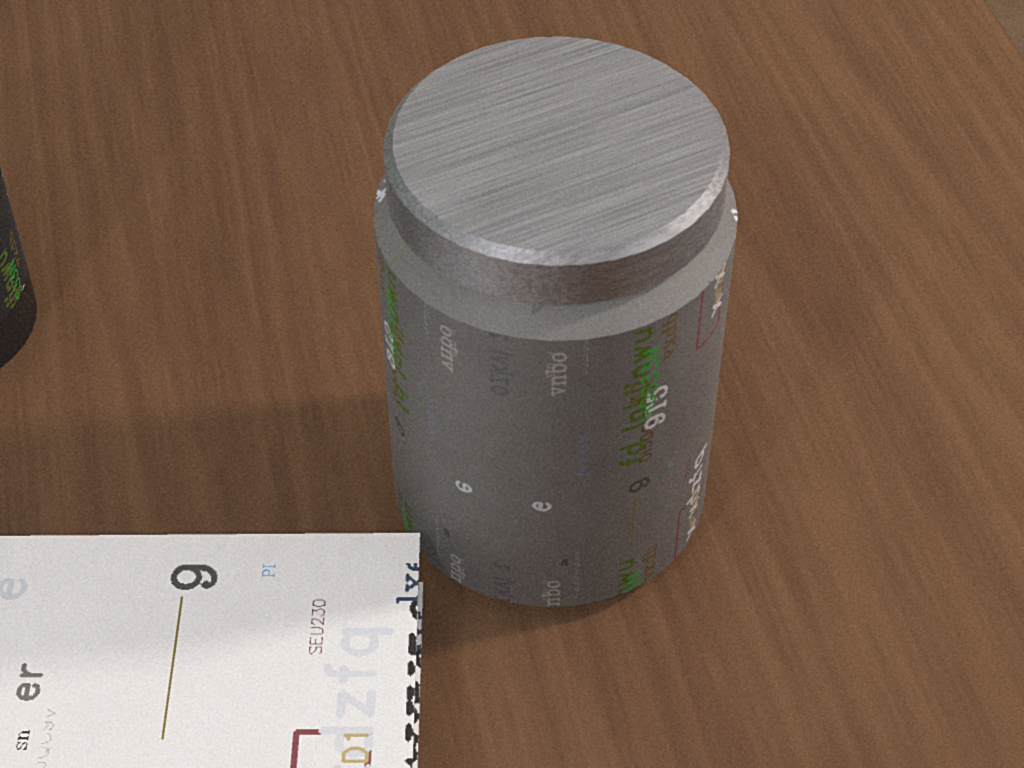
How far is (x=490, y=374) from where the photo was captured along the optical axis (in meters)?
0.38

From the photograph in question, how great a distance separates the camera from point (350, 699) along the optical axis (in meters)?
0.41

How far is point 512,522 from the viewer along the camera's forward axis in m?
0.42

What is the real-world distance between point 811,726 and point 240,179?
241 mm

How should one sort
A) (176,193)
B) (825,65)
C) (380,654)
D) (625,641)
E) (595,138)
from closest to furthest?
(595,138) → (380,654) → (625,641) → (176,193) → (825,65)

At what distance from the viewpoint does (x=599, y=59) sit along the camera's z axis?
0.40 meters

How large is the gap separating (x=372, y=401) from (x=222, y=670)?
10.4cm

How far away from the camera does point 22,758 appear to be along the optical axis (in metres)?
0.40

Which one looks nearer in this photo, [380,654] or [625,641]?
[380,654]

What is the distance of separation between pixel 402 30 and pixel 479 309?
0.818 feet

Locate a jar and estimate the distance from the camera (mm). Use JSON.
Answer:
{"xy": [553, 314], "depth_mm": 371}

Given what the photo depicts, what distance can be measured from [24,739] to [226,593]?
0.182ft

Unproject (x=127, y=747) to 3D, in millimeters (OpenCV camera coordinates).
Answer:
(-83, 78, 397)

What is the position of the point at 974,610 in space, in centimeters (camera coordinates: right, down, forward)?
(11.2, 5.5, 44.6)

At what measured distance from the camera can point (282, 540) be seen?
0.43m

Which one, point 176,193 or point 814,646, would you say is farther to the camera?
point 176,193

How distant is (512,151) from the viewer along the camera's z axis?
0.38 meters

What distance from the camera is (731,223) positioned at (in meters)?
0.39
